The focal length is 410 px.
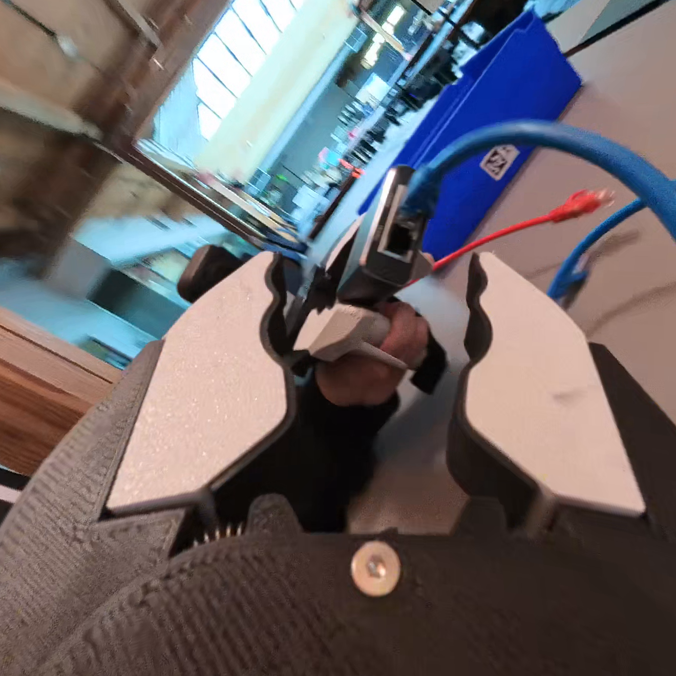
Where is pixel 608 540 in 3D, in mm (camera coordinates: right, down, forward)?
(37, 27, 58)

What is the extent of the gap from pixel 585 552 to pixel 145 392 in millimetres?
76

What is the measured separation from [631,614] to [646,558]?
1.1cm

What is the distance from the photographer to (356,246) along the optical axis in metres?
0.189

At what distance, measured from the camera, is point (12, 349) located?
834 millimetres

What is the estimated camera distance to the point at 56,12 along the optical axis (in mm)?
3390

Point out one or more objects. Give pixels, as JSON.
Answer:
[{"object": "blue bin", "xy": [497, 119]}]

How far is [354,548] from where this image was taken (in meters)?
0.056

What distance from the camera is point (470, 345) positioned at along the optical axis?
105mm

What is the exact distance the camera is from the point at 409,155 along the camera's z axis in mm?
605

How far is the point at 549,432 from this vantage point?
0.232 ft

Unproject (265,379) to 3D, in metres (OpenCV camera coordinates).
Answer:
(-0.014, 0.007, 0.085)

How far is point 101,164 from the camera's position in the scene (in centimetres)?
499.1

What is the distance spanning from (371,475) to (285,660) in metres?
0.336
